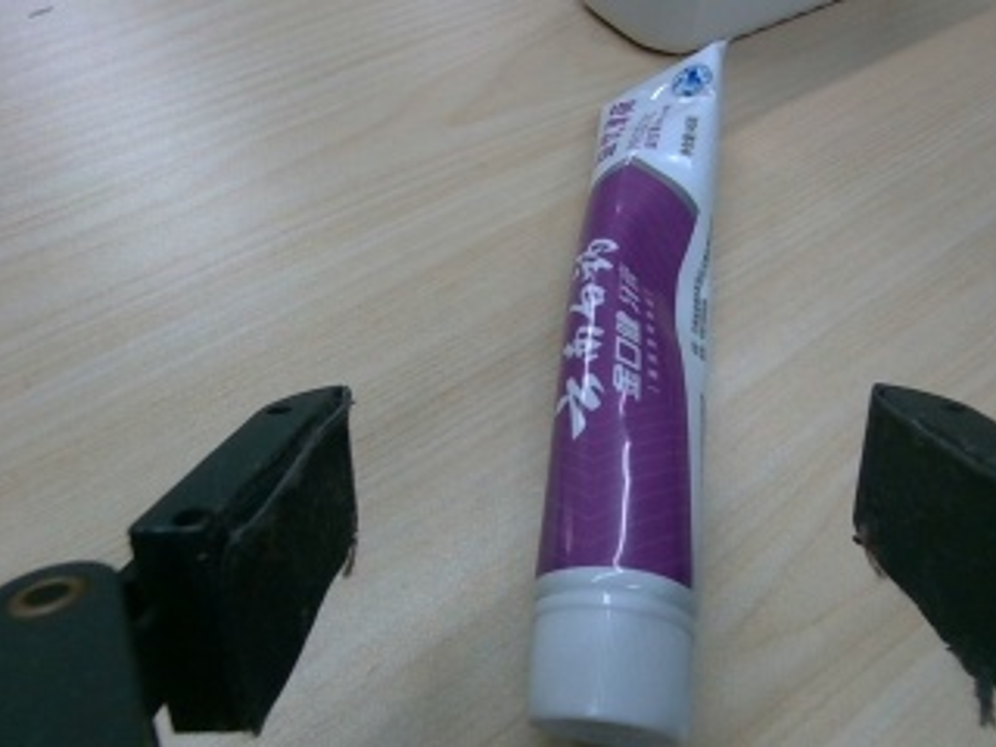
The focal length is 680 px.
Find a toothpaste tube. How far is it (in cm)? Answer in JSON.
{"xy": [627, 409], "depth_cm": 13.2}
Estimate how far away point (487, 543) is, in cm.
14.3
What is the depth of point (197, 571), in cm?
6.2
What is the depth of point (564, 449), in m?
0.131
